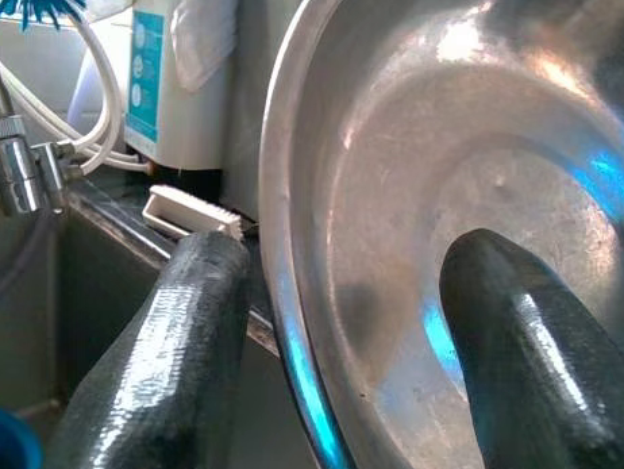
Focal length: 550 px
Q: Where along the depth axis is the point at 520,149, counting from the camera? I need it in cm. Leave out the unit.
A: 16.3
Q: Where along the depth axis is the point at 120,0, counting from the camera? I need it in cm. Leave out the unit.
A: 46.0
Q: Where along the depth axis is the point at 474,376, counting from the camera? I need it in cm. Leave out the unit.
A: 8.3
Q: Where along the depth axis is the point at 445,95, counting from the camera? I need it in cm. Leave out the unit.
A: 15.2
